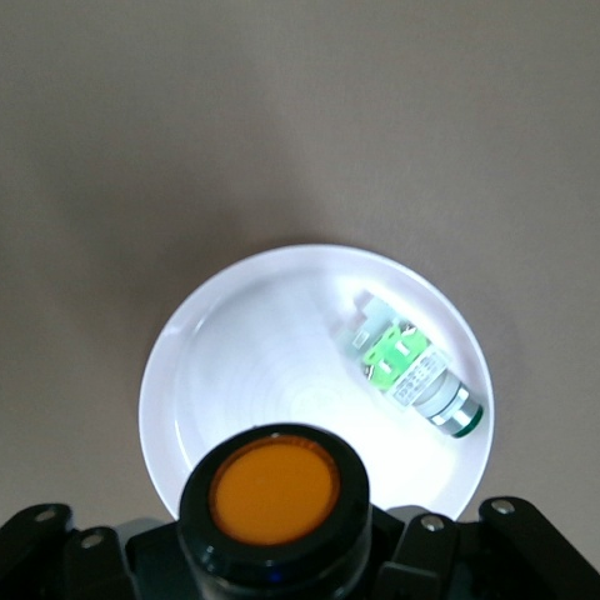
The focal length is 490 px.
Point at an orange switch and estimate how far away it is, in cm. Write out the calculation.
Location: (275, 486)
Edges: (212, 512), (336, 470)
Size in the image = √((336 - 212)² + (512 - 470)²) = 131 px
True size ≈ 2.7 cm
Distance = focal length × true size / size in the image = 490 × 2.7 / 131 = 10.1 cm
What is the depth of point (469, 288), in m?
0.262
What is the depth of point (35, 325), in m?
0.258
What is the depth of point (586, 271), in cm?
26.2
